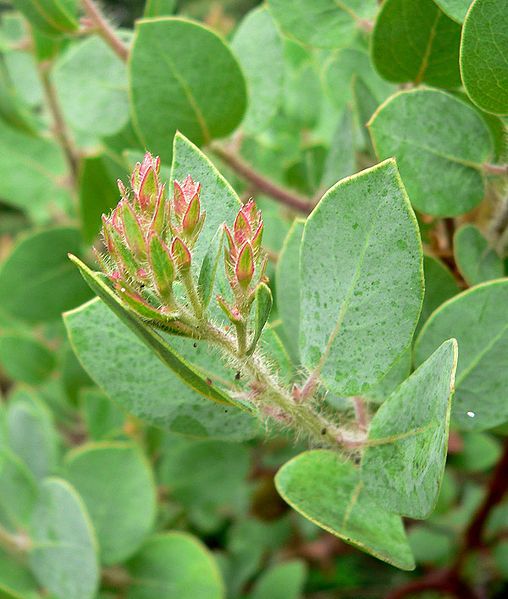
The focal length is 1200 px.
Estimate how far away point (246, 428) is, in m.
0.205
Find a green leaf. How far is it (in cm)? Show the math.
Pixel: (360, 280)
Opposite edges: (346, 394), (376, 166)
Apparent size = sqrt((376 - 346)^2 + (394 - 166)^2) = 230 px
Real size: about 3.5 cm
Distance from the camera = focal length * real size / apparent size = 1200 * 3.5 / 230 = 18.3 cm
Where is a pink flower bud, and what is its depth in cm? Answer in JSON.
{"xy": [245, 265], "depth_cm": 17.0}
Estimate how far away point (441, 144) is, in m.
0.213
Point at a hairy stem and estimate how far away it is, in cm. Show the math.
Pixel: (280, 395)
Opposite edges: (206, 331), (356, 447)
Apparent size = sqrt((356 - 206)^2 + (447 - 331)^2) = 190 px
Real size: about 3.0 cm
Distance from the camera = focal length * real size / apparent size = 1200 * 3.0 / 190 = 18.9 cm
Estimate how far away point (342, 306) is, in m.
0.188
